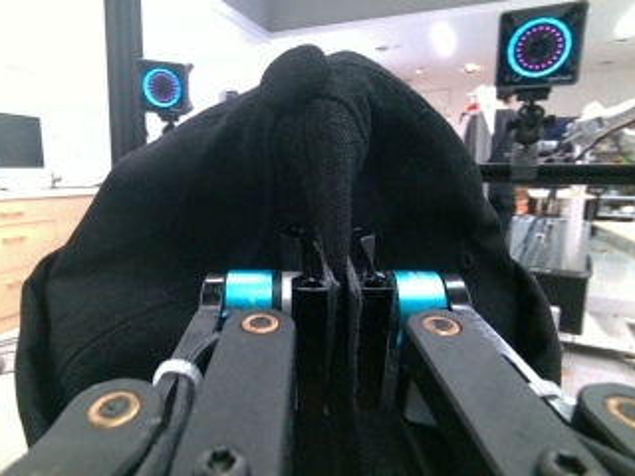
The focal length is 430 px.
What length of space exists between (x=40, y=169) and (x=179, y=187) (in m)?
3.634

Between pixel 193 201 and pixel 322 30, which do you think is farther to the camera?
pixel 322 30

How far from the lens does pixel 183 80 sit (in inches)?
42.39

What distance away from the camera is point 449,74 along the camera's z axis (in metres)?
5.365

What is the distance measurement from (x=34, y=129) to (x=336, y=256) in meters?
3.645

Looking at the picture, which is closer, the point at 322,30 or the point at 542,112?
the point at 542,112

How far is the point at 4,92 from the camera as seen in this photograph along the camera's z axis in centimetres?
298.3

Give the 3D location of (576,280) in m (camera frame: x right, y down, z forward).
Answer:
(1.553, 0.258, 2.721)

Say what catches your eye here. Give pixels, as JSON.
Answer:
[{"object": "cap", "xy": [328, 149]}]

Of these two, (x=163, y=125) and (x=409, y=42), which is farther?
(x=409, y=42)

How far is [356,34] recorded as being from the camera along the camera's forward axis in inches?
214.77

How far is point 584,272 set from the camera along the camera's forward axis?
9.150ft

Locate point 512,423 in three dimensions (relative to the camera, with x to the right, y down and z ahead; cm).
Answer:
(2.4, 2.3, 5.6)

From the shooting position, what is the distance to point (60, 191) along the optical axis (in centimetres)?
284.5

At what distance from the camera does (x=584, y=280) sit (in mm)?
2703

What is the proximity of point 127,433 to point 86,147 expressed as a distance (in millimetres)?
4047

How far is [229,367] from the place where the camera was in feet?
0.206
